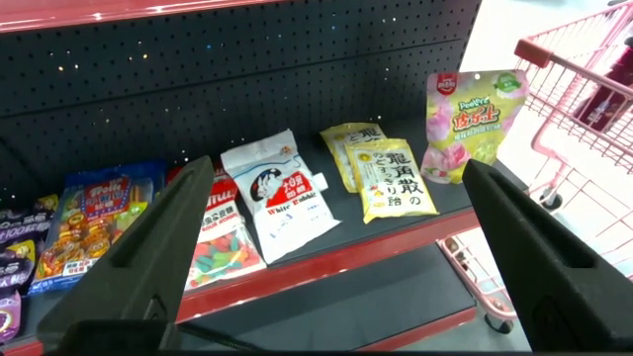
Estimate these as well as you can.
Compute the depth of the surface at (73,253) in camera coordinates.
18.9 inches

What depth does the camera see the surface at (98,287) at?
2.8 inches

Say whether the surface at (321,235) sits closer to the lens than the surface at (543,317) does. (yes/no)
no

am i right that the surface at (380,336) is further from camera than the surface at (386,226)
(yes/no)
yes

